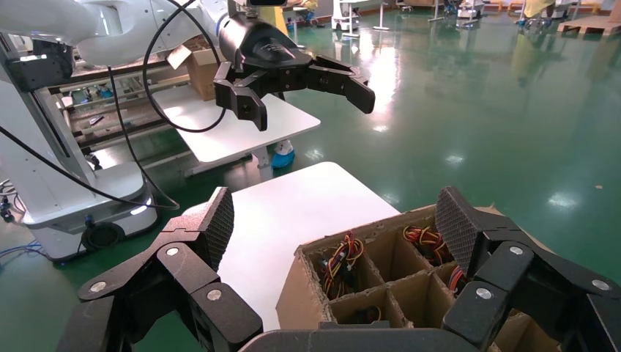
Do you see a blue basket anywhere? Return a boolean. False
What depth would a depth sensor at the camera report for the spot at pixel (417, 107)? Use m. Roughly 3.02 m from the viewpoint.
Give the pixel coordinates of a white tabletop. (285, 221)
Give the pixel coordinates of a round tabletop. I don't see the round tabletop anywhere in the frame.
